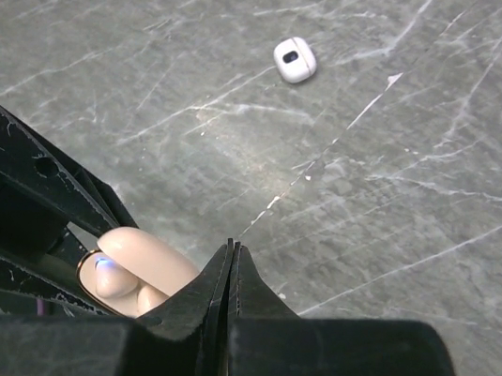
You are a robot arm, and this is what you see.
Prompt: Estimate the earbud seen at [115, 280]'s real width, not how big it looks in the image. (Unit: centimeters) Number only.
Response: 1.7

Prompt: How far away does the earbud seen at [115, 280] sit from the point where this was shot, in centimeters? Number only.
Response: 15.7

